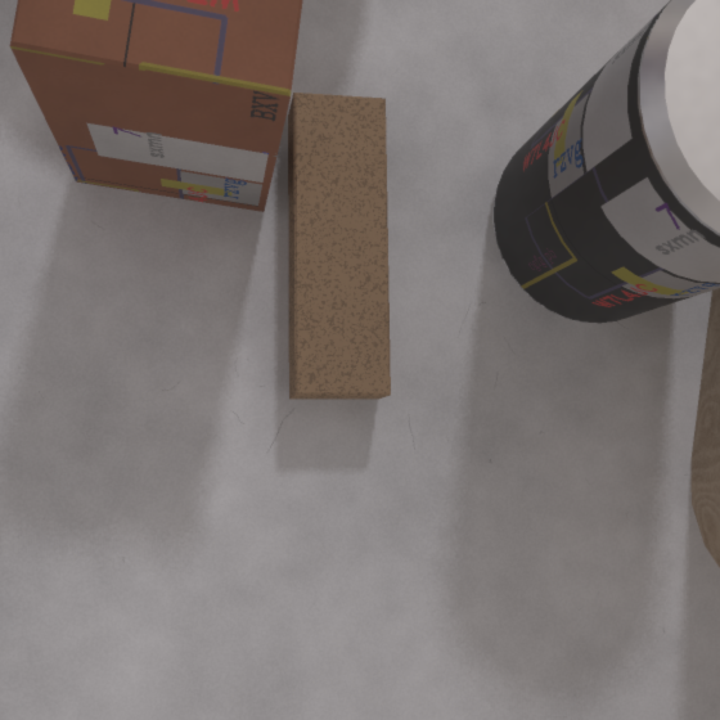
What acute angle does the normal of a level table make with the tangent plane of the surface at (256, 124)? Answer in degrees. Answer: ~0°.
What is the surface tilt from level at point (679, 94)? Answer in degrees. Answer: ~0°.
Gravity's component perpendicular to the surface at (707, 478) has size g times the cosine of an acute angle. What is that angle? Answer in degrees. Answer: ~90°.
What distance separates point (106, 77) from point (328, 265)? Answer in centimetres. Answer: ~9.4 cm.
